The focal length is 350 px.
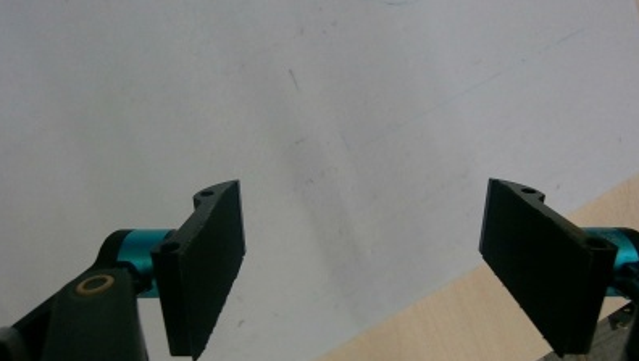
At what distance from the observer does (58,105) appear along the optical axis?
0.214 meters

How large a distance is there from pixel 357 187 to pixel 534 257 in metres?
0.173

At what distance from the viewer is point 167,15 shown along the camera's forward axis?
21.8 centimetres

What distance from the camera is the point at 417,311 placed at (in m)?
0.269

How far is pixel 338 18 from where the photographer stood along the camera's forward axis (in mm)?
234

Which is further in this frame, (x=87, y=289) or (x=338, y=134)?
(x=338, y=134)

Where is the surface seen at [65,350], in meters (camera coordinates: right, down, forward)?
(-0.033, 0.022, 0.046)

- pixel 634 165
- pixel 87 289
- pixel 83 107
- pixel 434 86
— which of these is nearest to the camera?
pixel 87 289

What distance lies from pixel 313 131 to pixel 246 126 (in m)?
0.045

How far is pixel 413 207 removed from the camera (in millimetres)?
259

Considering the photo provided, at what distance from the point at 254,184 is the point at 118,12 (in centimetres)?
13.4

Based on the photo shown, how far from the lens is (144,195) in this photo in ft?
0.747

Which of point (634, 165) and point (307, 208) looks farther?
point (634, 165)

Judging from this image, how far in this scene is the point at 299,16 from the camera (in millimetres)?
230

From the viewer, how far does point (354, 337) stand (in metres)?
0.263

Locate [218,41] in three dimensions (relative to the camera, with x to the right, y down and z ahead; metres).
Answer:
(-0.064, -0.089, 0.224)

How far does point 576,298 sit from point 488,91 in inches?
8.84

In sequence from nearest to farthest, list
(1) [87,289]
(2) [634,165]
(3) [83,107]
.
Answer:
1. (1) [87,289]
2. (3) [83,107]
3. (2) [634,165]

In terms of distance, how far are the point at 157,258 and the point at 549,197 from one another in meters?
0.302

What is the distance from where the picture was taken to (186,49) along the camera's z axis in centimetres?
22.2

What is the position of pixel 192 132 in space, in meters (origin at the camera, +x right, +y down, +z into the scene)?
(-0.082, -0.031, 0.228)

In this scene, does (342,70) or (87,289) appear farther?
(342,70)

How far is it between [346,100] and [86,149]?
16.9 cm
